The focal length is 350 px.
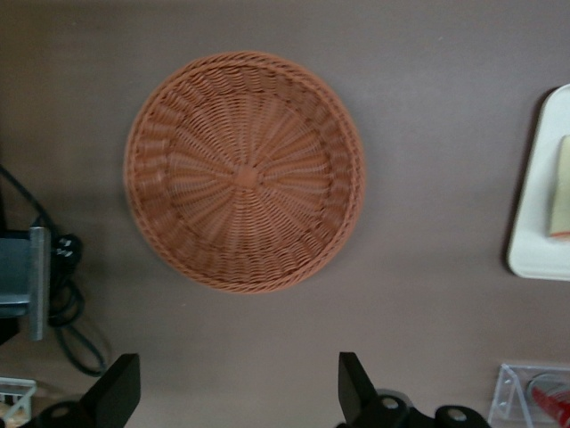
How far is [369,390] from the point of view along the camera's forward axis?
4.45 inches

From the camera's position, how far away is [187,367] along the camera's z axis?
538 mm

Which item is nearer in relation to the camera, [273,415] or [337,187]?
[337,187]

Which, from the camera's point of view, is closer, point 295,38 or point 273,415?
point 295,38

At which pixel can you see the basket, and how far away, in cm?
(245, 173), 46.0 cm

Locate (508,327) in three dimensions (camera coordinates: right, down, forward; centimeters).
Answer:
(33.9, 16.7, 52.5)

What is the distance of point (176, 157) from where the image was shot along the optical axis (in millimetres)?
456

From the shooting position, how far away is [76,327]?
52.2 centimetres

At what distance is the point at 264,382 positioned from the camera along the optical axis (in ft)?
1.786

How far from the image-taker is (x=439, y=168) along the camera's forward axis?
0.472 meters

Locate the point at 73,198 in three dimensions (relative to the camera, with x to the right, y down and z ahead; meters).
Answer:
(-0.299, -0.028, 0.479)

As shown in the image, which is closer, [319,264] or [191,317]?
[319,264]

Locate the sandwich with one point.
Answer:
[561, 191]

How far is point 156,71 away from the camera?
17.47 inches

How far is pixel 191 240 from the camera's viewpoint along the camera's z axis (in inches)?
18.55

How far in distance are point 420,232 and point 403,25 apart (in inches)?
10.74

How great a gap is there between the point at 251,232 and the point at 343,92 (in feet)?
0.732

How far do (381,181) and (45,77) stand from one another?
18.23 inches

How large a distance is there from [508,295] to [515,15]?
0.381m
